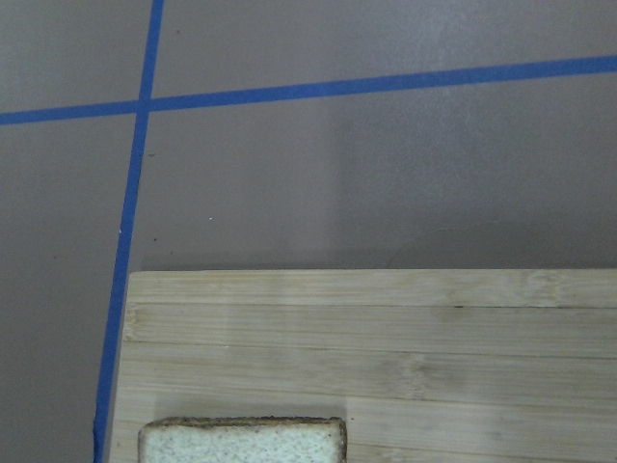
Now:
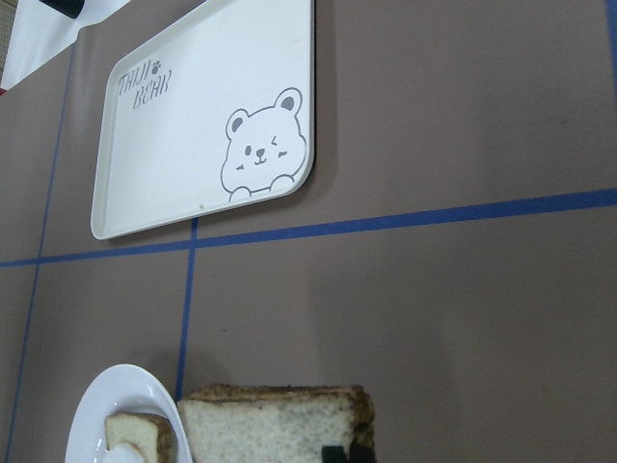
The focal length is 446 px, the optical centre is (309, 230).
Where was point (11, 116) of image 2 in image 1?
out of view
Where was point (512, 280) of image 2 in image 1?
[55, 172]
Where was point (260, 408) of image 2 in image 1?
moved
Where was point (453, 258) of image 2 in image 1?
[19, 155]
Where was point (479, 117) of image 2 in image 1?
[63, 37]
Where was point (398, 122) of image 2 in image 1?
[4, 34]
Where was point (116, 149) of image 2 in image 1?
out of view
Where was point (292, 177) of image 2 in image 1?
out of view
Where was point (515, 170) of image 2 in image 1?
[77, 83]
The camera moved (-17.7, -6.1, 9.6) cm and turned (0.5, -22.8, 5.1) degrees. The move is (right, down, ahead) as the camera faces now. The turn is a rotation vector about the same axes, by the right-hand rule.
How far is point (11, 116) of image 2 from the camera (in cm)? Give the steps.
Match in image 1: out of view, so can't triangulate
Depth ≈ 96.6 cm
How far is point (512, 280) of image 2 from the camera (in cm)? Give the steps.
Match in image 1: (55, 172)
Lens distortion: small
Corrected for the turn = (55, 172) rotated by (-0.5, 22.8, -5.1) degrees = (252, 196)
Shift in x = 252 - 512 = -260 px
Pixels from centre = 252 - 309 = -57 px
Depth = (focal length * move right - pixels from centre * move ahead) / shift = (446 * (-17.7) - (-57) * 9.6) / (-260) = (-7894.2 - (-547.2)) / (-260) = -7347 / (-260) = 28.3 cm
